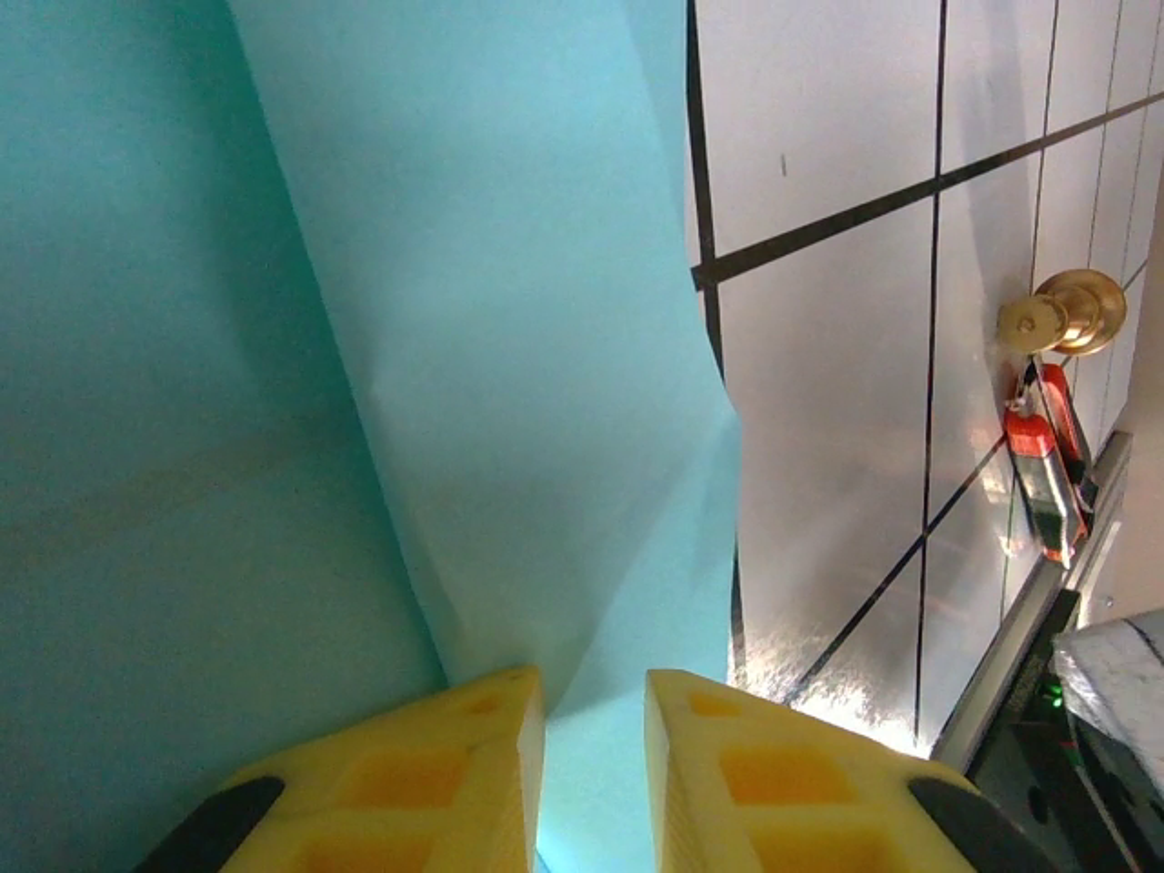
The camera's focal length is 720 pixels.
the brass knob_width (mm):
28
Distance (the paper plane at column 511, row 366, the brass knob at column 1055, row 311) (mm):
210
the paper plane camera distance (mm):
86
